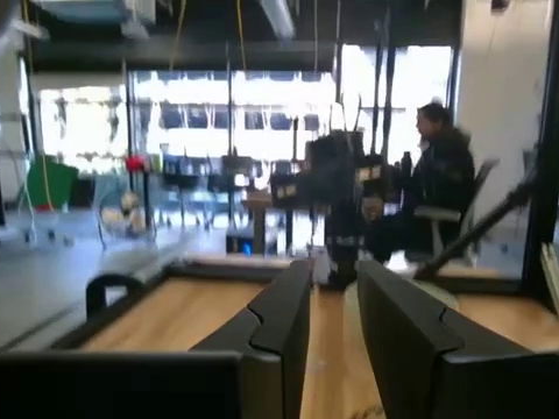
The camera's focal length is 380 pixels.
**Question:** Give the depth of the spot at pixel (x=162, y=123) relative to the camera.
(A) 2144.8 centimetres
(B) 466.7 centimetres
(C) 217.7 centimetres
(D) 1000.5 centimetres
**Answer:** (B) 466.7 centimetres

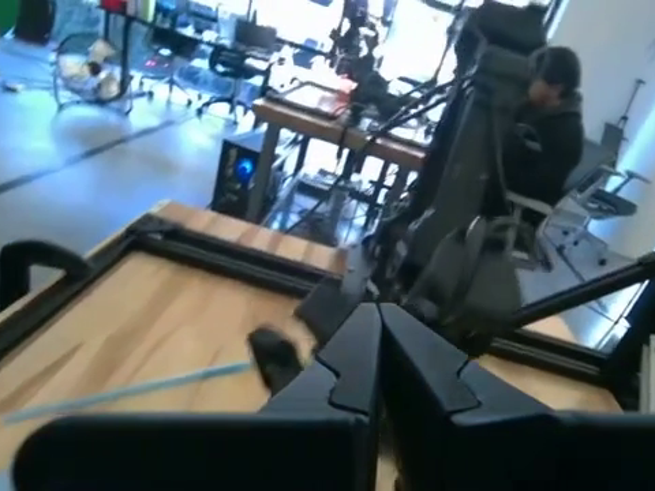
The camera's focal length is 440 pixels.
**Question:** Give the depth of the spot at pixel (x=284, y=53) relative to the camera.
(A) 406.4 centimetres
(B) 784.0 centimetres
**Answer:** (A) 406.4 centimetres

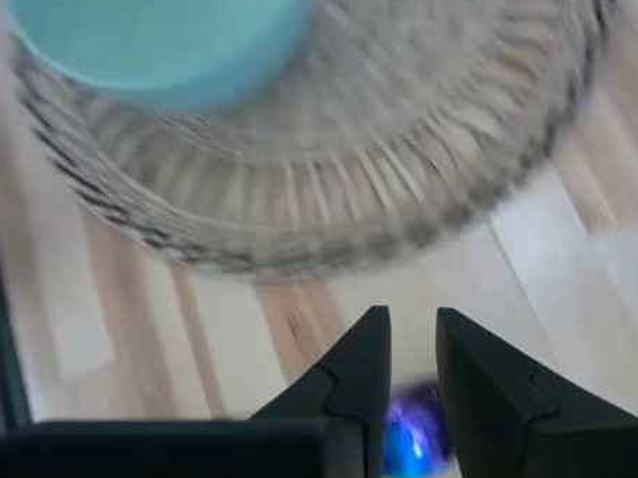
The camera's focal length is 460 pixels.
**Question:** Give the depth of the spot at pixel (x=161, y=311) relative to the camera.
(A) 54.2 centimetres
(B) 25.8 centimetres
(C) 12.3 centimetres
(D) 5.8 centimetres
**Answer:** (B) 25.8 centimetres

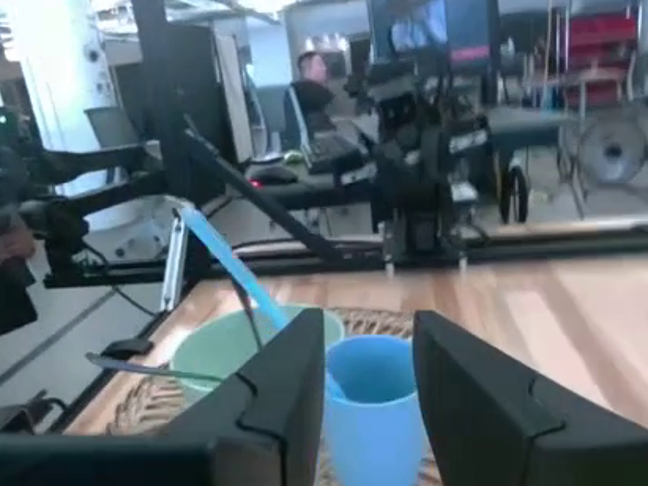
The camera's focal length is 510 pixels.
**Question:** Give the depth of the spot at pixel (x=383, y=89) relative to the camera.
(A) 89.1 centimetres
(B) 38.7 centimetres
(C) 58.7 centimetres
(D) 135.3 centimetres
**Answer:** (C) 58.7 centimetres

